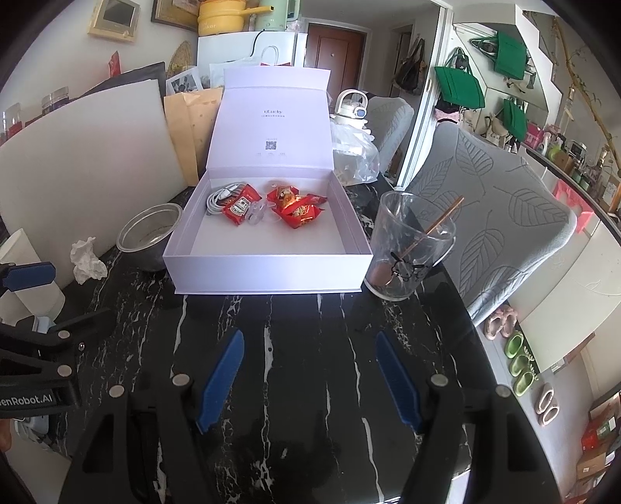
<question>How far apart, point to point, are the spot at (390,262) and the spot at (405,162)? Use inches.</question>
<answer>83.6 inches</answer>
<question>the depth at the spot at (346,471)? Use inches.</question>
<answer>5.8 inches</answer>
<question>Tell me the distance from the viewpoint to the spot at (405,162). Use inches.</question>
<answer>76.3 inches</answer>
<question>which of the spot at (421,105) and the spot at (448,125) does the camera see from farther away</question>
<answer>the spot at (421,105)</answer>
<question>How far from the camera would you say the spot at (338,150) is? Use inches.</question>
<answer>15.9 inches</answer>
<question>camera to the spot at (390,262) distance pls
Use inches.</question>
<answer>9.3 inches</answer>
